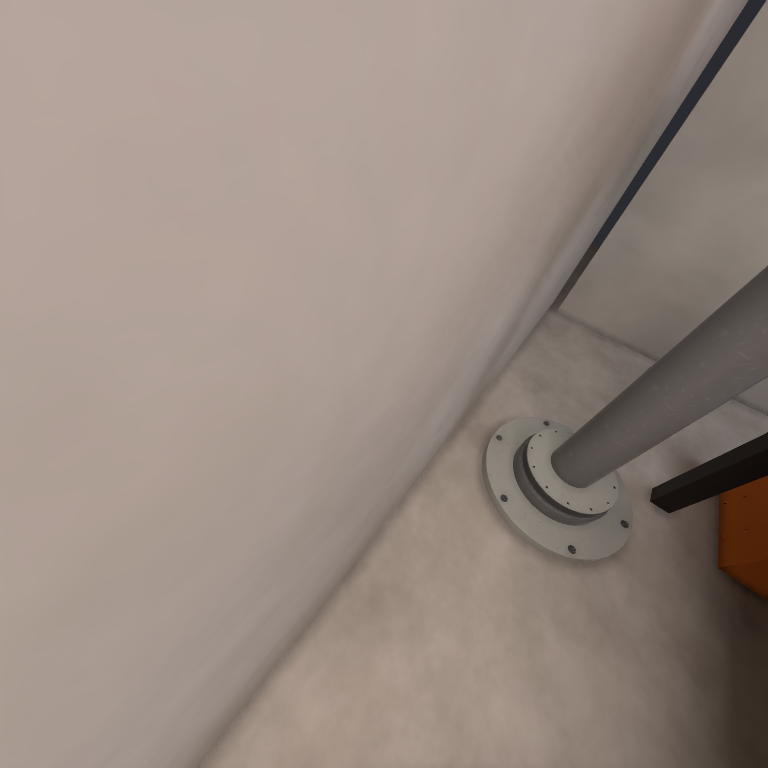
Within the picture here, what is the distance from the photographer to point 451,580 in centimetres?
95.0

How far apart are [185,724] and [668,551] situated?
56.43 inches

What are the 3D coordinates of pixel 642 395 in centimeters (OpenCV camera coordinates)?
(63.5, 2.8, 76.8)

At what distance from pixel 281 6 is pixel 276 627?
0.639 meters

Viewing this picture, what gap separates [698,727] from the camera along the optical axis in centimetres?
80.9

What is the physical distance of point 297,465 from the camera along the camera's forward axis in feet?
0.676

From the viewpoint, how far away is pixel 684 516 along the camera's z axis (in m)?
1.182

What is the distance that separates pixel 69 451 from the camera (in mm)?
82

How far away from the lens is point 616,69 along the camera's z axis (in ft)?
0.937

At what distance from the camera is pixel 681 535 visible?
1.133 m

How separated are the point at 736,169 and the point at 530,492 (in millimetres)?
1507

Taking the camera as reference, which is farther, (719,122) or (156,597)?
(719,122)

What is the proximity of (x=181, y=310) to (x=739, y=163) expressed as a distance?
2.010 meters

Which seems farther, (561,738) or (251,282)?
(561,738)

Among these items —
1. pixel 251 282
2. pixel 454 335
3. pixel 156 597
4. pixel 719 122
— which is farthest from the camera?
pixel 719 122

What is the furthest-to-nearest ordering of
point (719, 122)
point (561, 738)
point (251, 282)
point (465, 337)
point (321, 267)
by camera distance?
point (719, 122) > point (561, 738) > point (465, 337) > point (321, 267) > point (251, 282)

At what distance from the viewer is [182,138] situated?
6.5 cm

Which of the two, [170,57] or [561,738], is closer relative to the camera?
[170,57]

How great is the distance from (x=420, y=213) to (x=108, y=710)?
13.04 inches

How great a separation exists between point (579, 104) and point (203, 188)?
32.9 centimetres

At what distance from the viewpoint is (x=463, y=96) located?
5.17 inches

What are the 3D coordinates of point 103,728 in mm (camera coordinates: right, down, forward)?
(-172, 211, 192)

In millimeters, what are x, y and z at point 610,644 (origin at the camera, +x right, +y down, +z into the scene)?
(650, 747, 898)
